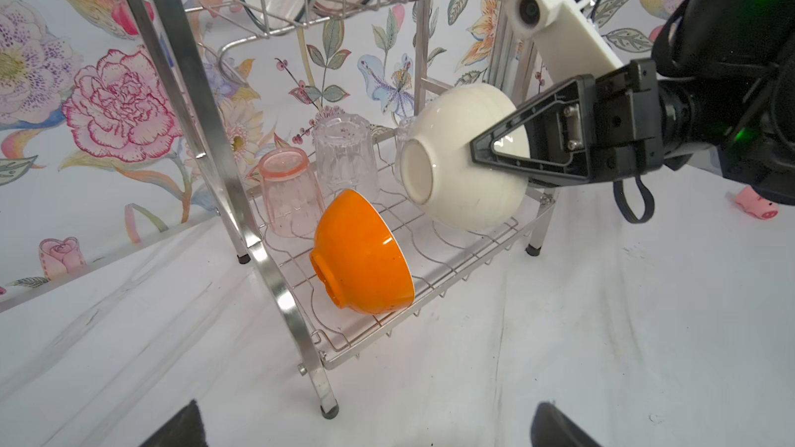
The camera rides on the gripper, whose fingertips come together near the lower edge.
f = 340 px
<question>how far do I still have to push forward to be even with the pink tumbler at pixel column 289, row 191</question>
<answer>Approx. 27.9 cm.</answer>
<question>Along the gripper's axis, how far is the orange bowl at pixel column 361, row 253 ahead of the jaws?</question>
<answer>16.3 cm along the approach axis.</answer>
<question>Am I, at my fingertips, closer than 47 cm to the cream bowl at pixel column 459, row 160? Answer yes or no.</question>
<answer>yes</answer>
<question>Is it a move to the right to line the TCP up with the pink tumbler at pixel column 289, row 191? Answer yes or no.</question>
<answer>no</answer>
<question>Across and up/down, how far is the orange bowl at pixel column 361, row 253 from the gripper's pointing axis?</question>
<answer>The sideways and vertical offset from the gripper's axis to the orange bowl at pixel column 361, row 253 is 0.2 cm to the left and 4.1 cm down.</answer>
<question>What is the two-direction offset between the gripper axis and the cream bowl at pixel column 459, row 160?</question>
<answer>The sideways and vertical offset from the gripper's axis to the cream bowl at pixel column 459, row 160 is 6.8 cm to the right and 2.3 cm up.</answer>
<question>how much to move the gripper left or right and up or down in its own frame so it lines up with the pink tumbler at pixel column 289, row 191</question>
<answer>It's 8.0 cm to the left and 3.6 cm down.</answer>
